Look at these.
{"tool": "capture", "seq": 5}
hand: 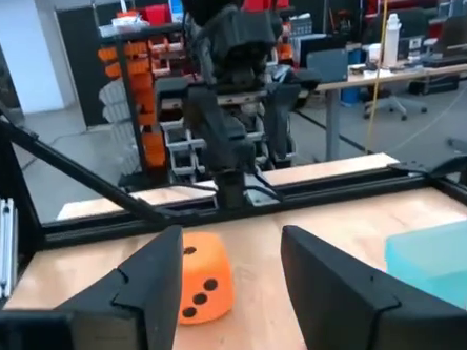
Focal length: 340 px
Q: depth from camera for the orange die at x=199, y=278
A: Looks like 36.8cm.
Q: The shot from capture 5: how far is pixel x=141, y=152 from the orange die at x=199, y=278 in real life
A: The distance is about 235.1cm.
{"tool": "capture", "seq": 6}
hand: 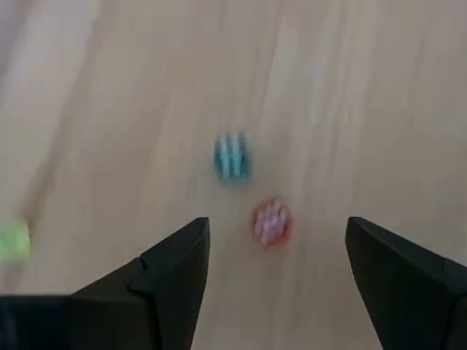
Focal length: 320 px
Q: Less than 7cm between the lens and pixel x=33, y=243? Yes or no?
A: No
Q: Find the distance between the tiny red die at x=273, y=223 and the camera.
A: It's about 13.9cm away.
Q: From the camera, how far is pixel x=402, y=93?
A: Somewhere near 14.4cm.
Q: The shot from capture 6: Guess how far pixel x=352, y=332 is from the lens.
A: Close to 12.4cm.
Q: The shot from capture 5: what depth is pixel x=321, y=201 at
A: Roughly 62.7cm from the viewpoint.
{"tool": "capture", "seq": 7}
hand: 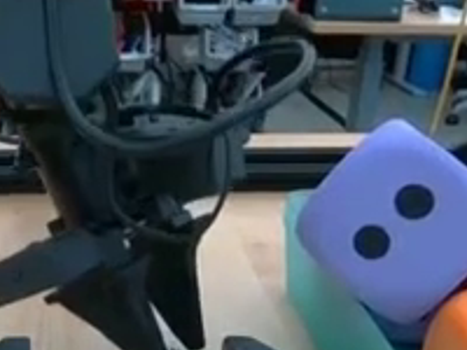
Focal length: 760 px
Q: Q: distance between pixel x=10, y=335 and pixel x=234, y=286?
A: About 16.6cm.
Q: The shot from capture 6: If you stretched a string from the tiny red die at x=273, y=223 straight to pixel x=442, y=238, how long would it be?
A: Roughly 7.0cm in a straight line.
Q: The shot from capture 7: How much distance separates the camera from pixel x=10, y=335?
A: Around 46.0cm.
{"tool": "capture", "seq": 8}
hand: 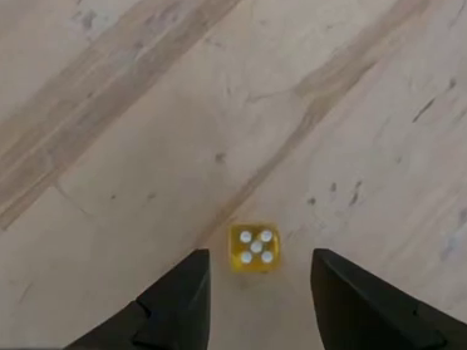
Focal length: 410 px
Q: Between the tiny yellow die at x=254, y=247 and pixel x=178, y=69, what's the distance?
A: It comes to 6.3cm.
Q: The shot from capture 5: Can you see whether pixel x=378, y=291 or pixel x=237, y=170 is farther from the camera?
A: It's pixel x=237, y=170.
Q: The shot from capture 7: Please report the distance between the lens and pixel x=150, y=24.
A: Close to 227.7cm.
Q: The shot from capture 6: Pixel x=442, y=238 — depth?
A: The depth is 12.7cm.
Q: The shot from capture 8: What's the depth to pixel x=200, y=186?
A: It's 13.1cm away.
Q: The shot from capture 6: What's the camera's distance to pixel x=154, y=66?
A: 16.6cm, roughly.
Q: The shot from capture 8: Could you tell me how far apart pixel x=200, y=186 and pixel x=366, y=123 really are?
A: About 5.8cm apart.
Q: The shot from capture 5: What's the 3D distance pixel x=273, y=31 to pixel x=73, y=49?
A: Approximately 452.8cm.
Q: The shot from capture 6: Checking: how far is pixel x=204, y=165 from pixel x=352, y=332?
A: They're about 9.4cm apart.
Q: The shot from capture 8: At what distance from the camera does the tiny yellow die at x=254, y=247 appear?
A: I'd estimate 12.7cm.
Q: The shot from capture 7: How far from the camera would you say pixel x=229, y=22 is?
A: Close to 229.7cm.
